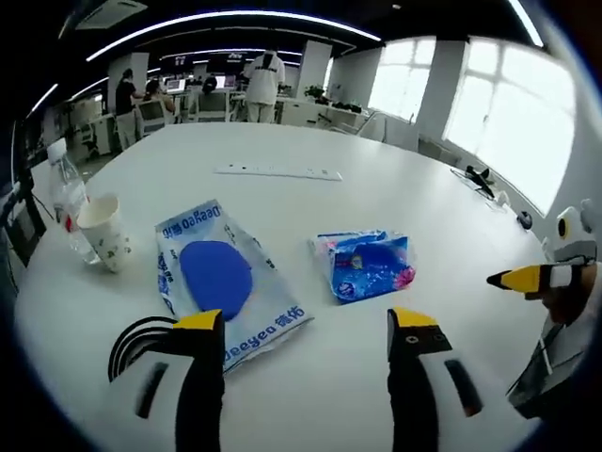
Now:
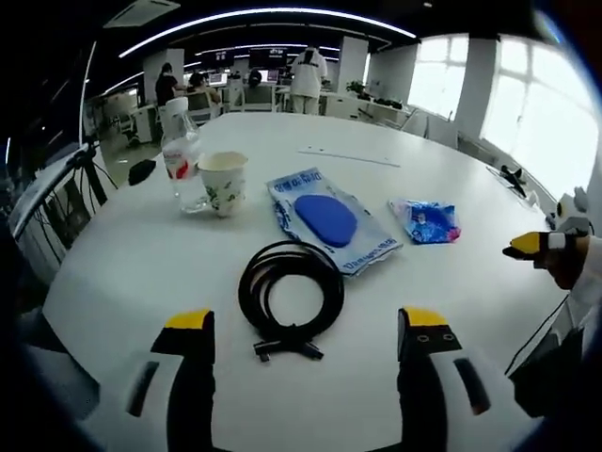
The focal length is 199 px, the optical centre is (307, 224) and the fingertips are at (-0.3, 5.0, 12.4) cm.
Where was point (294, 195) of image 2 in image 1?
[183, 242]
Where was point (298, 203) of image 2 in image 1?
[184, 255]
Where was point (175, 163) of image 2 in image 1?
[61, 215]
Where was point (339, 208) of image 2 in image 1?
[232, 260]
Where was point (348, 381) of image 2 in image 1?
out of view
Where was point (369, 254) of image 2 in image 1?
[257, 336]
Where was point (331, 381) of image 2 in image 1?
out of view
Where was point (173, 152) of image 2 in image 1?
[57, 204]
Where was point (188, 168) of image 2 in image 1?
[71, 221]
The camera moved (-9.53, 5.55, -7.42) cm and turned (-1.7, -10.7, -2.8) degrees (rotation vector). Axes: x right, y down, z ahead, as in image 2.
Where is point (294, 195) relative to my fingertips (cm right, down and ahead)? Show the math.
Match in image 1: (183, 242)
Lens distortion: too large to triangulate
Depth by eye ≈ 31.6 cm
Right of the camera = (x - centre x) · depth / focal length = (294 - 307) · 31.6 / 199 = -2.1 cm
Down from the camera = (y - centre y) · depth / focal length = (195 - 224) · 31.6 / 199 = -4.6 cm
From the fingertips = (right, down, depth) - fingertips = (-2.1, -4.6, 31.6) - (-0.3, 5.0, 12.4) = (-1.8, -9.6, 19.2) cm
Is that point where the fingertips would close? no
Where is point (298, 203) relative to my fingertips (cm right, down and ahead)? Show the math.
Match in image 1: (184, 255)
Lens distortion: too large to triangulate
Depth by eye ≈ 29.9 cm
Right of the camera = (x - centre x) · depth / focal length = (298 - 307) · 29.9 / 199 = -1.4 cm
Down from the camera = (y - centre y) · depth / focal length = (203 - 224) · 29.9 / 199 = -3.2 cm
From the fingertips = (right, down, depth) - fingertips = (-1.4, -3.2, 29.9) - (-0.3, 5.0, 12.4) = (-1.1, -8.2, 17.5) cm
Is that point where the fingertips would close? no
